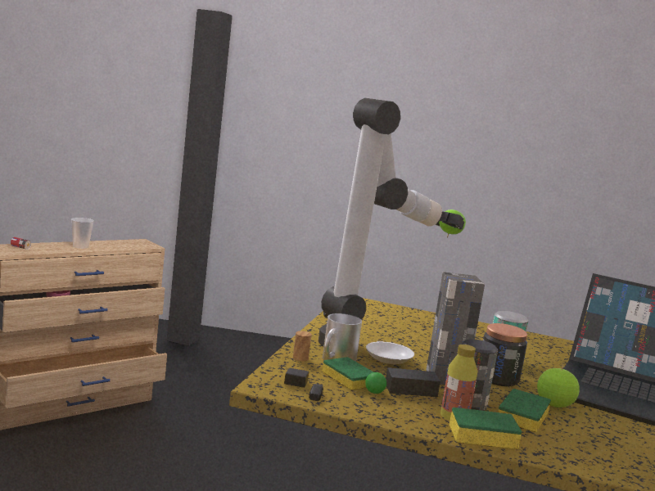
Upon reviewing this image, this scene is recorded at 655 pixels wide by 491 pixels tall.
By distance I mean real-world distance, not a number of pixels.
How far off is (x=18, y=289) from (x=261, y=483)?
3.448ft

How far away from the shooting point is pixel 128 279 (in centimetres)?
276.8

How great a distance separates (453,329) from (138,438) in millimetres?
1618

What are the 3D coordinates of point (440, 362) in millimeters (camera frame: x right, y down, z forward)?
(225, 231, 1460)

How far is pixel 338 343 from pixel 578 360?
592 mm

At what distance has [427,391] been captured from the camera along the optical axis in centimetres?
140.1

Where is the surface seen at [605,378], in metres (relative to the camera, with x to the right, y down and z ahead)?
(0.603, 0.289, 1.599)

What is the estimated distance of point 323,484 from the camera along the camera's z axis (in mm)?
2520

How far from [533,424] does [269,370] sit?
49.7 cm

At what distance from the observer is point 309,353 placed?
1.55 meters

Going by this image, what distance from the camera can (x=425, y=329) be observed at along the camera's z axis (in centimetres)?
182.0

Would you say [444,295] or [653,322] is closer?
[444,295]

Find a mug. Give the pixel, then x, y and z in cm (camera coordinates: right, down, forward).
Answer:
[341,336], at (2.9, 18.4, 148.9)

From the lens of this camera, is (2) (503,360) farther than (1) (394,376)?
Yes

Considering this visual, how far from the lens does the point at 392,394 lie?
4.568 ft

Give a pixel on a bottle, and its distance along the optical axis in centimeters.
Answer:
(460, 381), 129.1 centimeters

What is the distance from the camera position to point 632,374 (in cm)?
164.2

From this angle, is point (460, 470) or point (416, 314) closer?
point (416, 314)

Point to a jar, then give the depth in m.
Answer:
(508, 353), 1.487 m

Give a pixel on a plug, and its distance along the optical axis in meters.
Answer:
(316, 392), 1.313 meters

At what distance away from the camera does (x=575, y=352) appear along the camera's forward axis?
170.1cm
